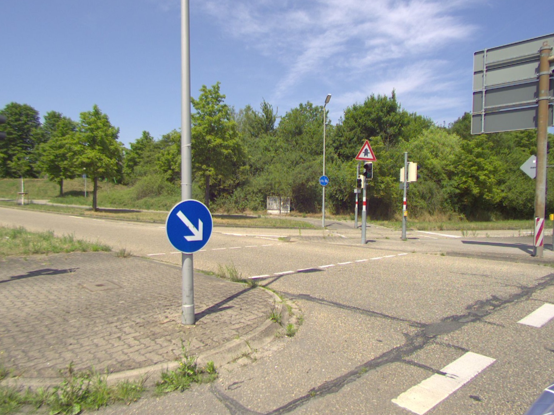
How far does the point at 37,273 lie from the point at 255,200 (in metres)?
26.4

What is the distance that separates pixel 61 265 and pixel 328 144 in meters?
31.1

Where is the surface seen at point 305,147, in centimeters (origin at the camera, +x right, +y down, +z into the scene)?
(269, -556, 3625)

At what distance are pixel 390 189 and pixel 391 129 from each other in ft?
34.7

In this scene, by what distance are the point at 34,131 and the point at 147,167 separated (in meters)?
27.6

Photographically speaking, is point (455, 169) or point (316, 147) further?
point (316, 147)

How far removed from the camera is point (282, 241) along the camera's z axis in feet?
47.9

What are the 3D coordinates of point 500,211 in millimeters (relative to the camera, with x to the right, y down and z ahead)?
(21051, 328, 36707)

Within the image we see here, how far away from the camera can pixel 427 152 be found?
3506 centimetres

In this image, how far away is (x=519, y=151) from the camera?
36.9 m

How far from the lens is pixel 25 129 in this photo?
203 ft

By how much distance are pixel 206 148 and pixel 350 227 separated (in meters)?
10.6

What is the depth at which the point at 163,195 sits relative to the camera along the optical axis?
119 ft

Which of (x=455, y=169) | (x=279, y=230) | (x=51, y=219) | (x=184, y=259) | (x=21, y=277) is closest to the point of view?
(x=21, y=277)

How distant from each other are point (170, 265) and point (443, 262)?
6.81 meters

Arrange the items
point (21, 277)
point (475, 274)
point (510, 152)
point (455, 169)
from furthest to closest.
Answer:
point (510, 152) > point (455, 169) > point (475, 274) > point (21, 277)

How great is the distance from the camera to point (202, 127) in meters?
24.5

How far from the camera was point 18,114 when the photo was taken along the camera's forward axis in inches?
2461

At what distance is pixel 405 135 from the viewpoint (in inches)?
1608

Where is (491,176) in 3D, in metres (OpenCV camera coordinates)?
(18.04, -2.54, 32.64)

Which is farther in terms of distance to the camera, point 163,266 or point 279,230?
point 279,230

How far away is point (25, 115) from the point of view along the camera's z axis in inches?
2485

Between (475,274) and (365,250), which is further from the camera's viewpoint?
(365,250)
